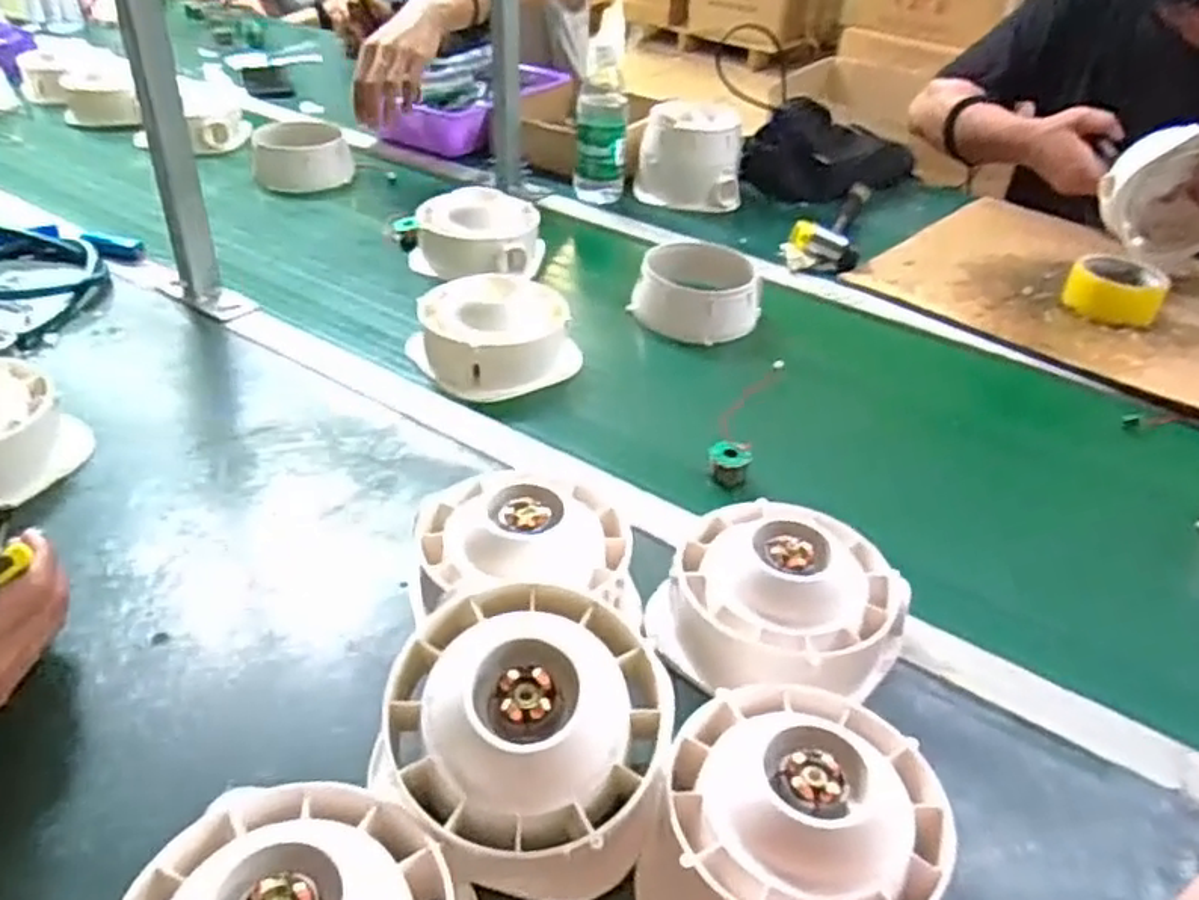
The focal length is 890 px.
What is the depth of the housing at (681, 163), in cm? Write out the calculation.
Edge pixels: (687, 101), (687, 211)
Physical size ≈ 14.2 cm
Apparent size = 211 - 101 = 110 px
Distance = focal length × physical size / apparent size = 890 × 14.2 / 110 = 114.9 cm
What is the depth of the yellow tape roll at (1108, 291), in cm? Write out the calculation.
Edge pixels: (1067, 274), (1162, 309)
Physical size ≈ 10.6 cm
Apparent size = √((1162 - 1067)² + (309 - 274)²) = 101 px
Distance = focal length × physical size / apparent size = 890 × 10.6 / 101 = 93.4 cm
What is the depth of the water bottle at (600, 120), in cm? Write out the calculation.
Edge pixels: (604, 40), (597, 205)
Physical size ≈ 20.3 cm
Apparent size = √((604 - 597)² + (205 - 40)²) = 165 px
Distance = focal length × physical size / apparent size = 890 × 20.3 / 165 = 109.5 cm
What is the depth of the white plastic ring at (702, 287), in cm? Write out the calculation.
Edge pixels: (630, 294), (762, 294)
Physical size ≈ 13.1 cm
Apparent size = 762 - 630 = 132 px
Distance = focal length × physical size / apparent size = 890 × 13.1 / 132 = 88.3 cm
